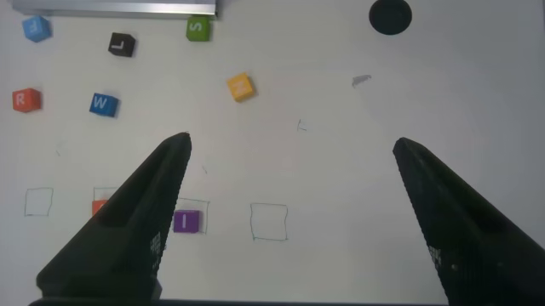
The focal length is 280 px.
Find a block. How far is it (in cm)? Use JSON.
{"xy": [37, 29], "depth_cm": 42.2}
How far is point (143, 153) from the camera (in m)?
0.40
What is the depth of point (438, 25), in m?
0.38
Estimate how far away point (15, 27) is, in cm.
44.5
